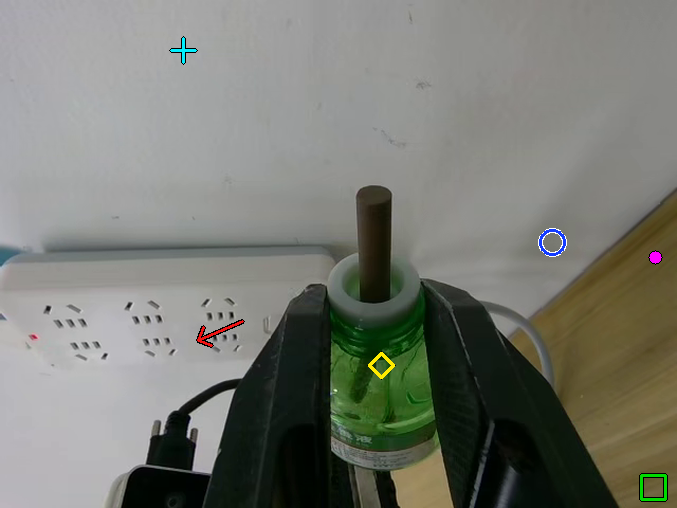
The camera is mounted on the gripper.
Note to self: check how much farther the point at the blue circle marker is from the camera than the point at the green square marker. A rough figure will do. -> The point at the blue circle marker is 5cm farther back.
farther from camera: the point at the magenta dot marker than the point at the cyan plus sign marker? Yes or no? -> yes
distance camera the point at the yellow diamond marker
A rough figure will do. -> The point at the yellow diamond marker sits about 9cm away.
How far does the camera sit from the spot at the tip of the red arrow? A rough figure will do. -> Approximately 27cm.
